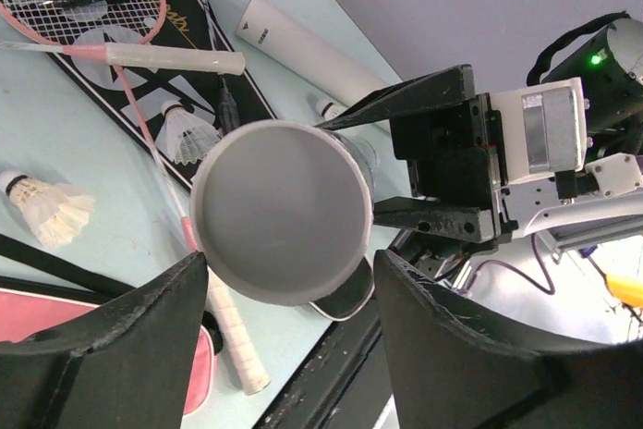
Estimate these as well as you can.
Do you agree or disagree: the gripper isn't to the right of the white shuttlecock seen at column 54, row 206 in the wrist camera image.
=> Disagree.
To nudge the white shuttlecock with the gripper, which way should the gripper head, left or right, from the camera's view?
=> Left.
